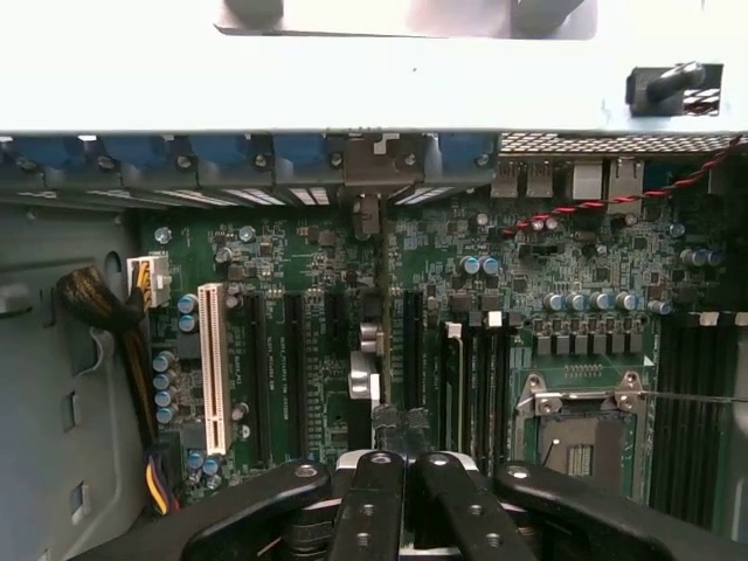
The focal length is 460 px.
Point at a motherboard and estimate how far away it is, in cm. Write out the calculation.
Pixel: (499, 333)
Edges: (150, 335), (659, 335)
Size in the image = 659 - 150 = 509 px
Physical size ≈ 27.3 cm
Distance = focal length * physical size / size in the image = 460 * 27.3 / 509 = 24.7 cm
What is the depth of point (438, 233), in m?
0.238
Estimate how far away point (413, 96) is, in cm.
8.5
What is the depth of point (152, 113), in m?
0.083
